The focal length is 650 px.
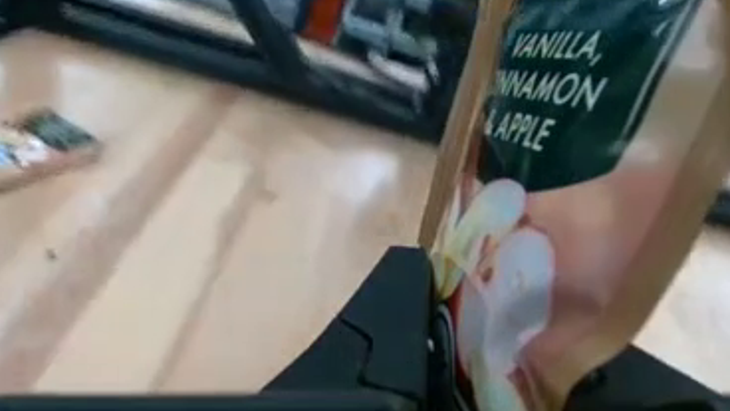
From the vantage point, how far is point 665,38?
0.216 feet

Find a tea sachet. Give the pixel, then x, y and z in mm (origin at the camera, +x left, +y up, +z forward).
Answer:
(611, 88), at (-28, 13, 71)

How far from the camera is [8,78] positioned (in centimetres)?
44.2

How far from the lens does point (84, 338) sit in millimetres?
275

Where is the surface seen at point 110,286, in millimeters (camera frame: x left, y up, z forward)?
(118, -37, 304)

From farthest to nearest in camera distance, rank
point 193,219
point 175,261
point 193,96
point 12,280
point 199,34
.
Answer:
1. point 199,34
2. point 193,96
3. point 193,219
4. point 175,261
5. point 12,280

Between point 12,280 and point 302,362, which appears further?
point 12,280

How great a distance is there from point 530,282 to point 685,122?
24 millimetres

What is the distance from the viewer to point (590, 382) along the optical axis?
62 millimetres

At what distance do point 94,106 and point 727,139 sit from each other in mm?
448

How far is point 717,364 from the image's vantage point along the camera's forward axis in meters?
0.389

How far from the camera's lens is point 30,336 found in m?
0.268

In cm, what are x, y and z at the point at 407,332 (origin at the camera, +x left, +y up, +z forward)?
(-0.5, -1.4, 7.3)

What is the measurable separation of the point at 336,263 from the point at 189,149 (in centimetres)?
13.6

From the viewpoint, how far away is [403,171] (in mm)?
491

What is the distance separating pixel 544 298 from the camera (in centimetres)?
7.1

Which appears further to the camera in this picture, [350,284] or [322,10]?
[322,10]
